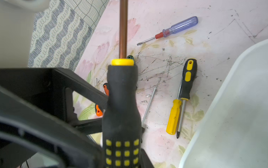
How much distance lies between the yellow-handled screwdriver near x=174, y=116 and the purple-handled screwdriver near x=180, y=24, point to point, in inches? 8.7
How much distance lies between the point at x=58, y=112 and the point at x=99, y=65, point to point, in inches? 15.6
How much distance lies between the point at x=244, y=102 and the point at x=159, y=100, point to point, in inches? 5.7
How much distance lies between the point at x=232, y=44 and the point at x=96, y=78, point to point, in inches? 15.9
In this picture, how far from the camera is the purple-handled screwdriver near x=180, y=24, in inches? 12.9
Guess how far the yellow-handled screwdriver near x=174, y=116 is from the lens. Use inches. 9.9
